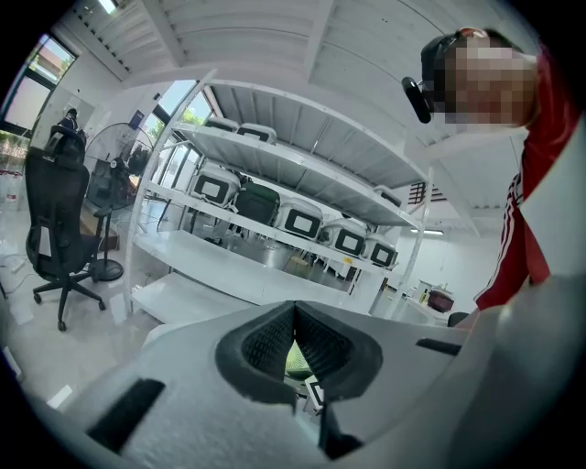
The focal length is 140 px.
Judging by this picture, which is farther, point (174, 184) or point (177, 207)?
point (174, 184)

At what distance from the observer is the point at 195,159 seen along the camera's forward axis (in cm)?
437.0

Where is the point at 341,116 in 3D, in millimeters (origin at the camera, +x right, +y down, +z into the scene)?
(317, -753, 707)

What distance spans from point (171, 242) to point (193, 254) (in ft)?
0.74

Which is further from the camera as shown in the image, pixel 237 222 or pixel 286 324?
pixel 237 222

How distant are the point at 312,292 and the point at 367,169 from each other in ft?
4.18

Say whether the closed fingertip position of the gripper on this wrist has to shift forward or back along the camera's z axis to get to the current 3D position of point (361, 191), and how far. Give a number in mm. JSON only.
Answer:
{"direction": "forward", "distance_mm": 644}

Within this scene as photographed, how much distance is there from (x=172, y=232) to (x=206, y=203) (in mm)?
760

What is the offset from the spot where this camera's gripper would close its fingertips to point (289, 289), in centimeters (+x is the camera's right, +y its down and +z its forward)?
(-2.5, 37.8, 88.5)

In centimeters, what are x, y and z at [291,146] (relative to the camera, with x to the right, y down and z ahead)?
(-0.4, -89.7, 128.5)

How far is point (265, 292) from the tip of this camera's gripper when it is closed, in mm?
790

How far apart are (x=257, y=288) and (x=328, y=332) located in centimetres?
85.5

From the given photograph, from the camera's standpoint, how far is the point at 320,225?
38.13 inches

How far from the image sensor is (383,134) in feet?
4.42

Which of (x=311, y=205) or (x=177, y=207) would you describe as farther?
(x=177, y=207)

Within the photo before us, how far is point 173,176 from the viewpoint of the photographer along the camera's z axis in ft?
13.00

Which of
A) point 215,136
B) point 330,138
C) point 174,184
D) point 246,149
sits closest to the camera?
point 215,136

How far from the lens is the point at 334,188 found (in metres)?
0.92

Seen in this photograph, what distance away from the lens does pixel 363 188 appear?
2.475 ft

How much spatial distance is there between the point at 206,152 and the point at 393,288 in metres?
5.54

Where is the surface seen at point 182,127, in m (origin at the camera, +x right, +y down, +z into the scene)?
(-0.689, -0.664, 0.601)

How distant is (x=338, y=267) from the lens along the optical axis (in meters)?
3.62

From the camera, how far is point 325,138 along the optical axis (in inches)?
40.22

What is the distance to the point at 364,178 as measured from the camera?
1.37 meters

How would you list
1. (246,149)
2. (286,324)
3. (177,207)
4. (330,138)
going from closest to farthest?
(286,324) → (246,149) → (330,138) → (177,207)

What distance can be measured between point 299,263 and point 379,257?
1.68m

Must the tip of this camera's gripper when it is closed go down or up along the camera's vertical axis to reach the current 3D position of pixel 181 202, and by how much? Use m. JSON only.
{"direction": "up", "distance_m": 0.223}
